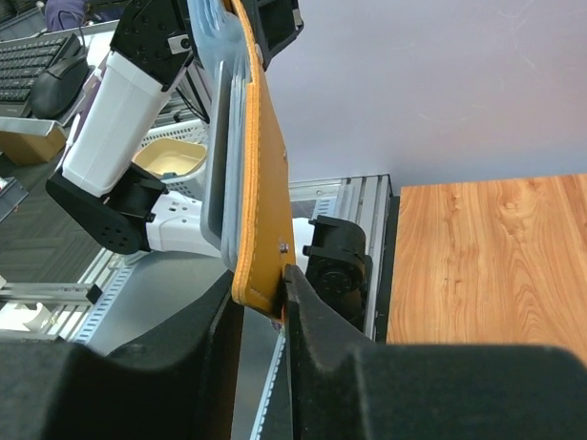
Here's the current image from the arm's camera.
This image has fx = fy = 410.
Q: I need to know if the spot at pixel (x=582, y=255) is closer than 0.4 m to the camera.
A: No
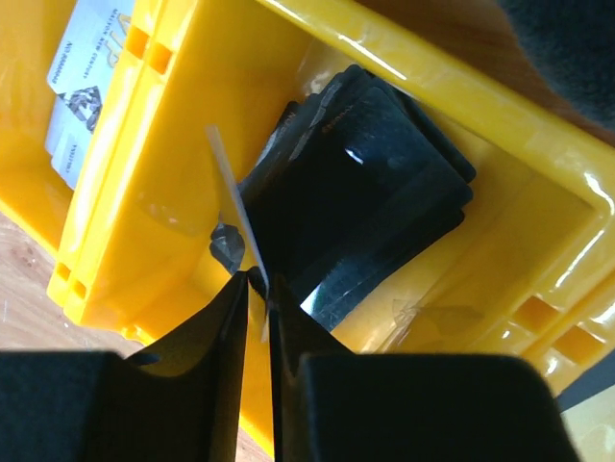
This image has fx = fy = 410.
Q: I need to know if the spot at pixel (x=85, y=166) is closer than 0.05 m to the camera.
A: No
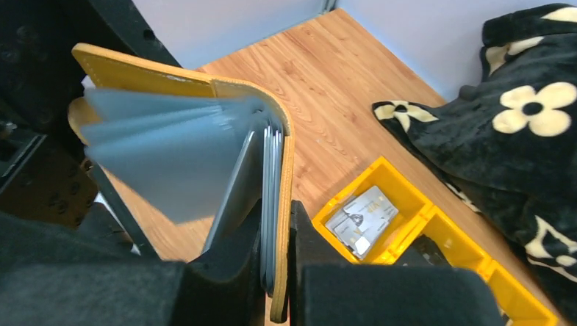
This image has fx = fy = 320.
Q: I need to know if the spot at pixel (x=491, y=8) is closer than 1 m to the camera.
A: Yes
